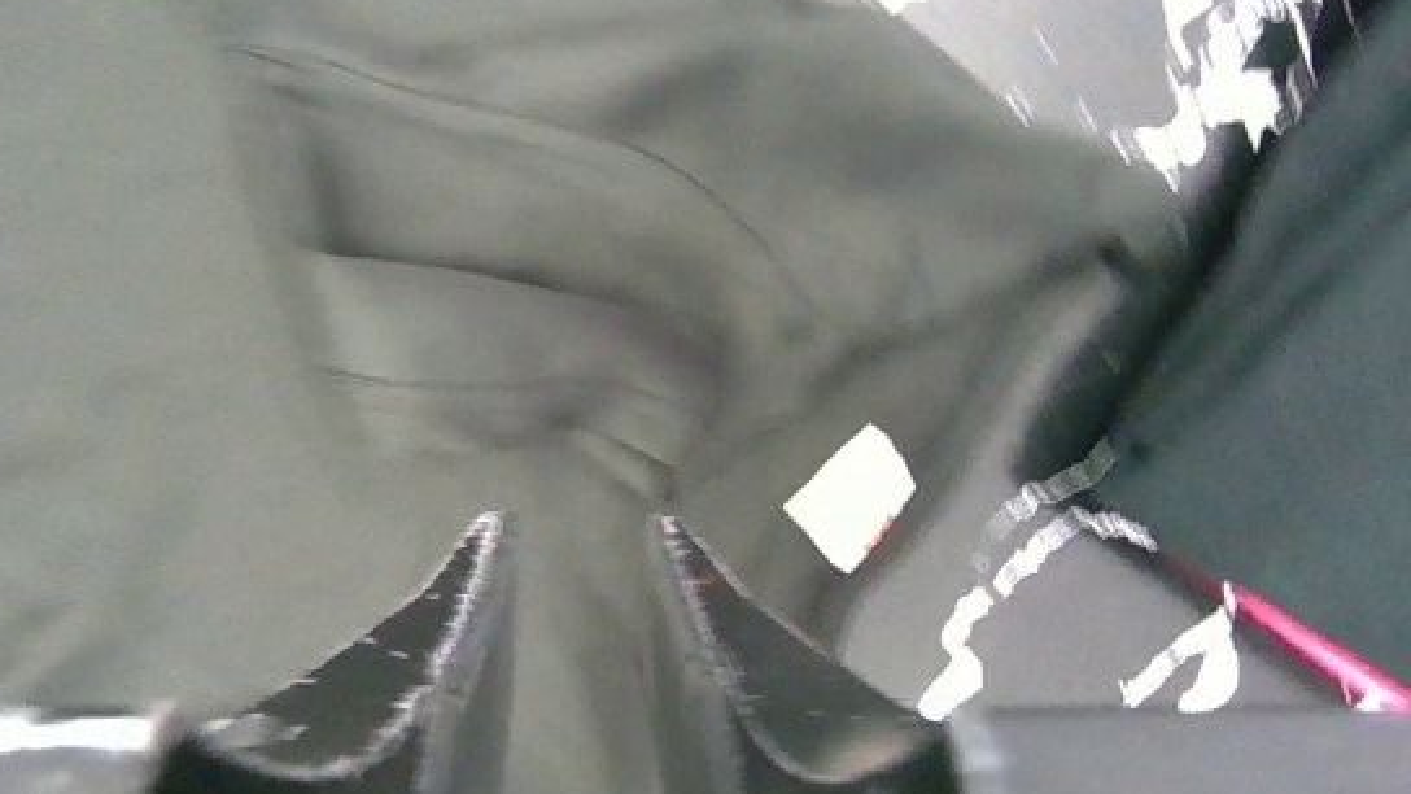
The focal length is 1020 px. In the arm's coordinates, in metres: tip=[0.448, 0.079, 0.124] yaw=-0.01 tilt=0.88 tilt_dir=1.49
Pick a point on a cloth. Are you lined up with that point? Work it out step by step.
Cloth: at (289, 175)
Where the gripper would land if lowered straight down: (546, 486)
Offset right in the picture: about -0.064 m
Offset up in the picture: about 0.078 m
Picture right, in the arm's axes = (cos(yaw), sin(yaw)) = (cos(-0.01), sin(-0.01)) = (1.000, -0.010)
Picture up, in the arm's axes = (-sin(yaw), cos(yaw)) = (0.010, 1.000)
Move = offset right * picture right + offset up * picture up = -0.064 * (1.000, -0.010) + 0.078 * (0.010, 1.000) = (-0.063, 0.079) m
New position = tip + move = (0.448, 0.079) + (-0.063, 0.079) = (0.385, 0.158) m
Distance to move = sqrt((-0.063)^2 + 0.079^2) = 0.101 m
Lined up (within 0.02 m)? 0.101 >= 0.02, so no
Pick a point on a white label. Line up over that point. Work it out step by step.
White label: at (849, 502)
Where the gripper would land if lowered straight down: (546, 486)
Offset right in the picture: about 0.080 m
Offset up in the picture: about -0.005 m
Picture right, in the arm's axes = (cos(yaw), sin(yaw)) = (cos(-0.01), sin(-0.01)) = (1.000, -0.010)
Picture up, in the arm's axes = (-sin(yaw), cos(yaw)) = (0.010, 1.000)
Move = offset right * picture right + offset up * picture up = 0.080 * (1.000, -0.010) + (-0.005) * (0.010, 1.000) = (0.080, -0.006) m
New position = tip + move = (0.448, 0.079) + (0.080, -0.006) = (0.528, 0.073) m
Distance to move = sqrt(0.080^2 + (-0.006)^2) = 0.080 m
Lined up before moving (within 0.02 m)? 0.080 >= 0.02, so no
